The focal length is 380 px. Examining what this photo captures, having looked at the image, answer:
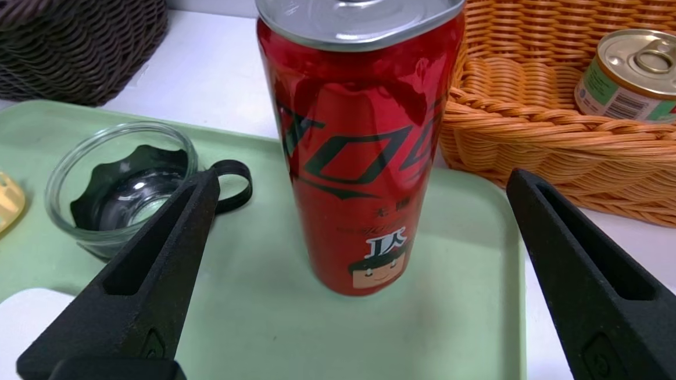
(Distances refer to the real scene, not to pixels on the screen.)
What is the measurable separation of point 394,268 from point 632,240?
15.0cm

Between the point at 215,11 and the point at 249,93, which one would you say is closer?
the point at 249,93

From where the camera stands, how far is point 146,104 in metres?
0.306

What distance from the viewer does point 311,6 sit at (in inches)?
3.71

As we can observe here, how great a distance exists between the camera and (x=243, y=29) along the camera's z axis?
1.218 feet

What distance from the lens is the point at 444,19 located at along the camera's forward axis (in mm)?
92

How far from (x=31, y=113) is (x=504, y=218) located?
1.167 feet

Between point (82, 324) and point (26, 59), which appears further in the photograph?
point (26, 59)

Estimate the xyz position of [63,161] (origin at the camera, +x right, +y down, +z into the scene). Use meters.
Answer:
(-0.147, -0.015, 0.198)

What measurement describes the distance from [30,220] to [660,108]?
1.296 feet

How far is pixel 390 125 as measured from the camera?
0.104 metres

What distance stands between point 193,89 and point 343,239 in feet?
0.761

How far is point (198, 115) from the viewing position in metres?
0.297

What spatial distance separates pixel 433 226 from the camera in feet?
0.750

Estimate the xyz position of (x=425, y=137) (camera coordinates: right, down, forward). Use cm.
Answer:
(2.7, -1.6, 11.7)

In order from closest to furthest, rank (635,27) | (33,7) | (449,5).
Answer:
(449,5), (33,7), (635,27)

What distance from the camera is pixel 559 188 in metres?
0.221

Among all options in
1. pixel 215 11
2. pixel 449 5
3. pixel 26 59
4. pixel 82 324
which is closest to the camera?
pixel 82 324

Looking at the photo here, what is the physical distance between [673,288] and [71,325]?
0.879 feet

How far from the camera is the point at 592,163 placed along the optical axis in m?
0.185

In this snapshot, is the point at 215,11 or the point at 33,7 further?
the point at 215,11

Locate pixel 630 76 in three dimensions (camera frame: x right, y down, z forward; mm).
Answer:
(174, -68, 228)

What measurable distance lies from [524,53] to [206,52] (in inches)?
10.81
